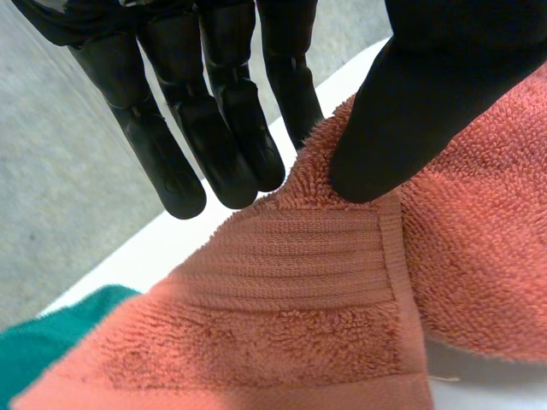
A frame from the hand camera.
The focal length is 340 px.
Along the camera's viewing axis, the spot at (58, 204) is 53.6 cm out.
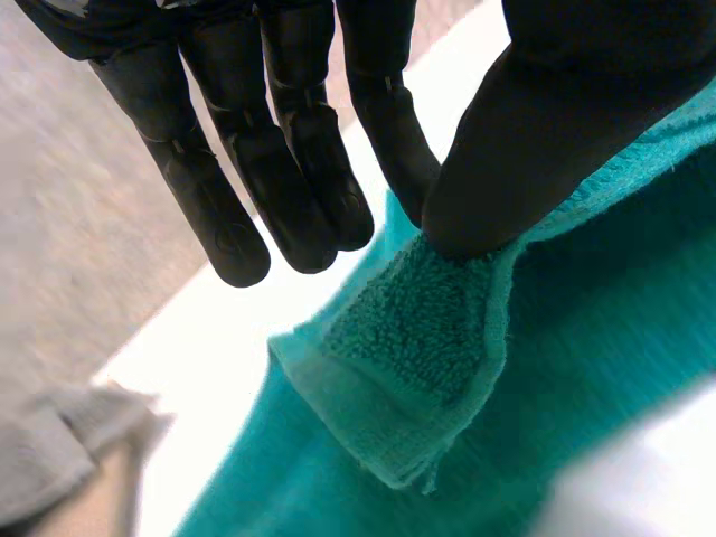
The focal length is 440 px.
Along the camera's viewing axis, the spot at (41, 480) is 24.5 cm out.
